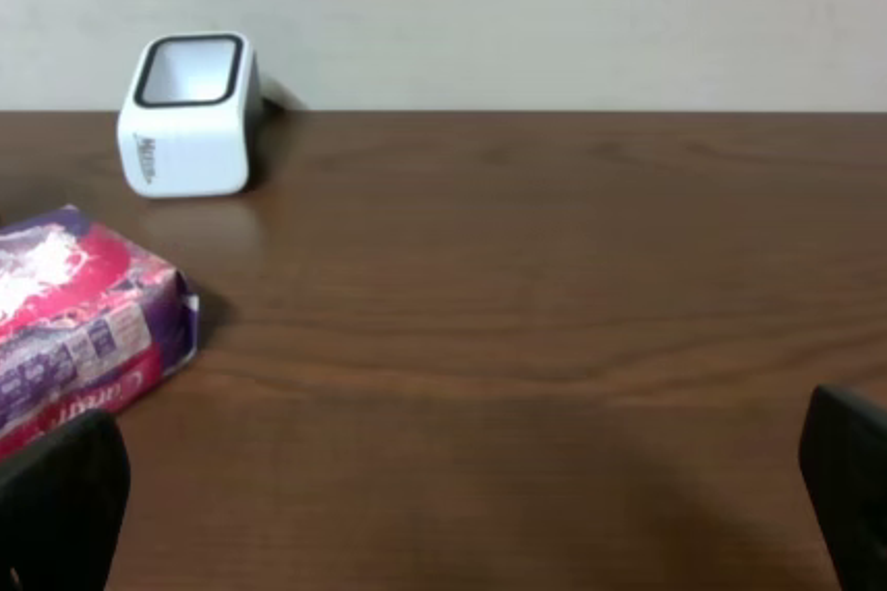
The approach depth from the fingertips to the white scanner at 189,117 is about 36.8 cm.
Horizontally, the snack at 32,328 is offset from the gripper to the left.
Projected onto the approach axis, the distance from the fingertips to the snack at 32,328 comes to 16.2 cm.
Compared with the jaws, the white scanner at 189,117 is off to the left.
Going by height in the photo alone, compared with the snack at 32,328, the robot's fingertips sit lower.
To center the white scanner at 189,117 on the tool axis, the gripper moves 17.7 cm left and 5.7 cm down.
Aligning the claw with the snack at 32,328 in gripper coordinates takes 17.6 cm left and 8.9 cm down.
